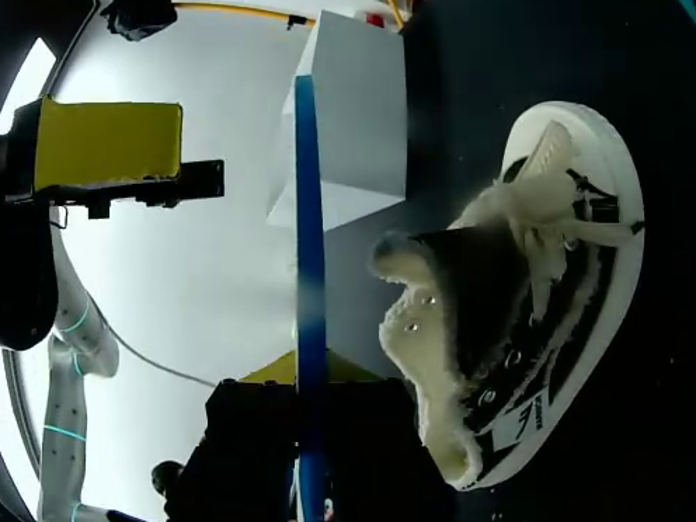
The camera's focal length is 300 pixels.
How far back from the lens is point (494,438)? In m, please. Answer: around 0.114 m
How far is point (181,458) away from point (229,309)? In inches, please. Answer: around 41.3 in
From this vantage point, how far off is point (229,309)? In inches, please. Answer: around 58.8 in
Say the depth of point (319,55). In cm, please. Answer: around 31.9 cm
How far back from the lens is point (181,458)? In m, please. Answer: around 1.310 m
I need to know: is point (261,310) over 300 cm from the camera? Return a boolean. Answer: false
